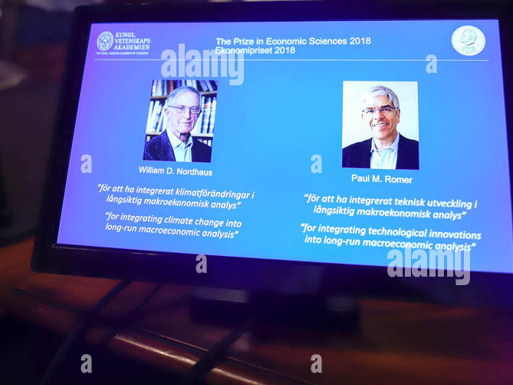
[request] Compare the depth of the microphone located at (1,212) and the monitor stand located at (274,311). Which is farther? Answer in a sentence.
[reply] That would be the microphone.
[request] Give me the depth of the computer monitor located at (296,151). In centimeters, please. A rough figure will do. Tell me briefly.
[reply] About 80 cm.
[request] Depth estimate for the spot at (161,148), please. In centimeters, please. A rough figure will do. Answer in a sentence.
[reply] I'd say 83 cm.
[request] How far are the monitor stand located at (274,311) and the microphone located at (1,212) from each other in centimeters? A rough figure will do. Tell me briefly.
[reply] approx 42 cm
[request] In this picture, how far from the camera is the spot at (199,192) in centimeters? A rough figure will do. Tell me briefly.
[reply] 81 cm.
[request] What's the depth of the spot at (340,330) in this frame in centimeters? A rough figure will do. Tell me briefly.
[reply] Around 78 cm.
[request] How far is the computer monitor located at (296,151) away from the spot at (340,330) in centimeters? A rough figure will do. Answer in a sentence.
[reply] It's about 17 cm.
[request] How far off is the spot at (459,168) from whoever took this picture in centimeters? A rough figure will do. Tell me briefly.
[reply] 77 cm, roughly.
